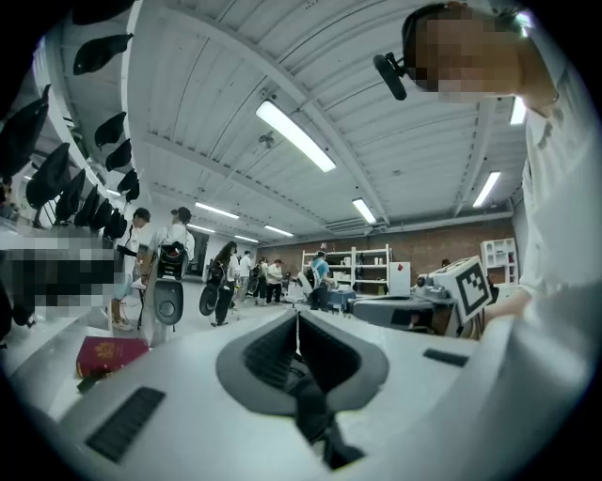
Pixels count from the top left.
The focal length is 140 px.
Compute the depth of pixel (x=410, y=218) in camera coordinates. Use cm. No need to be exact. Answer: About 367 cm.
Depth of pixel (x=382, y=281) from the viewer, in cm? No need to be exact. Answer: It's 335 cm away.
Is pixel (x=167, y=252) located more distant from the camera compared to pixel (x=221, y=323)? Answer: Nope
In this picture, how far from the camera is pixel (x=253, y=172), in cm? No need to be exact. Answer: 254 cm or so.
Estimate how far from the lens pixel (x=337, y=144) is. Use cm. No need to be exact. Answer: Approximately 155 cm.
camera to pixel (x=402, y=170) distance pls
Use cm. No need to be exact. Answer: Maybe 204 cm.
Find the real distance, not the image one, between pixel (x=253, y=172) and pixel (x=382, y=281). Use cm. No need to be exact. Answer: My estimate is 399 cm.
